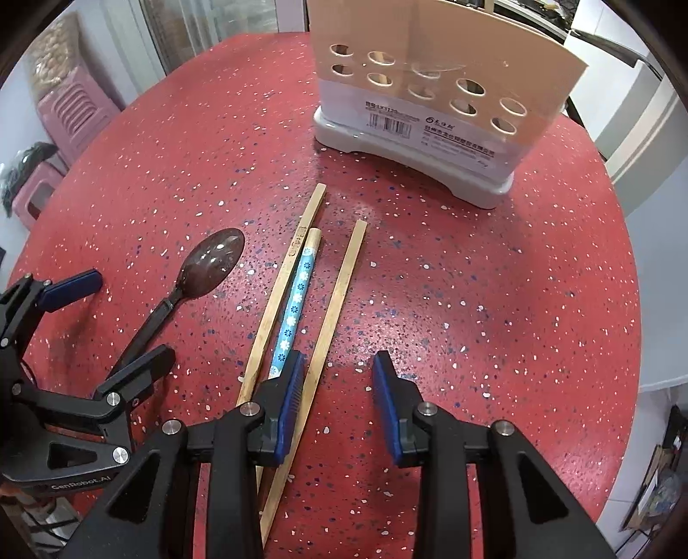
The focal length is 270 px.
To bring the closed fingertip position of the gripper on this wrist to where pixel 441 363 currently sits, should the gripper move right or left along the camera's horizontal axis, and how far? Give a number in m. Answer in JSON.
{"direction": "right", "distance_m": 0.054}

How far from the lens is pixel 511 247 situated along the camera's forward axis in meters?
0.151

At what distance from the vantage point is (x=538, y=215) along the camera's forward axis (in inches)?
6.38

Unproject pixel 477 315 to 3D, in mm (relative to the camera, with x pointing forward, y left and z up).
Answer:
(136, -80, -12)

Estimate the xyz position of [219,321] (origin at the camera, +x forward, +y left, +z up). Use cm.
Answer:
(13.5, 6.5, -1.5)

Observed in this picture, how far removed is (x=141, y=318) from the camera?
13.5 cm

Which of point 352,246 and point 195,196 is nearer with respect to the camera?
point 352,246

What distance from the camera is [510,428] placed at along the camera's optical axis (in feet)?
0.206

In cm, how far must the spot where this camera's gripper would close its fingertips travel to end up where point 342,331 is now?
1.8

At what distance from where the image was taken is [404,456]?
63mm

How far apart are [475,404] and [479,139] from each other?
148 mm

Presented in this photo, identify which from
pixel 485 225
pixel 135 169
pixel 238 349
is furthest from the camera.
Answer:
pixel 135 169

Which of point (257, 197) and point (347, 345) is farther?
point (257, 197)

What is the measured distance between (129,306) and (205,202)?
9.1 cm

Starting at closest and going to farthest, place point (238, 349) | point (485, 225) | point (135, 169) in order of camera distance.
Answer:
point (238, 349)
point (485, 225)
point (135, 169)

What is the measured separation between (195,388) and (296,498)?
0.079 meters

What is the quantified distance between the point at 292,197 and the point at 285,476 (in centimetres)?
16.2

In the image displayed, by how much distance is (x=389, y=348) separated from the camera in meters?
0.131

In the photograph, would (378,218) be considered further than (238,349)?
Yes

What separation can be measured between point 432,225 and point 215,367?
0.500ft

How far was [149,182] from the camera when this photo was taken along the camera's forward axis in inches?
6.87

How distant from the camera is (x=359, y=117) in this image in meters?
0.143

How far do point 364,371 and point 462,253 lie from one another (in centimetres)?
9.2

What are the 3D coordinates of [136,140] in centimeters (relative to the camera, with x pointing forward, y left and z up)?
(20.3, 23.5, 17.9)

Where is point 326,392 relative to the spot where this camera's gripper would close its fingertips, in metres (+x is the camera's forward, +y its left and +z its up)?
(-0.005, 0.007, -0.012)

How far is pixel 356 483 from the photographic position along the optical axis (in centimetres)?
10.8

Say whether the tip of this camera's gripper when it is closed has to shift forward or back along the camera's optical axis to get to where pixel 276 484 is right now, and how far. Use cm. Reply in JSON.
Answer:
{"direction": "back", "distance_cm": 2.5}
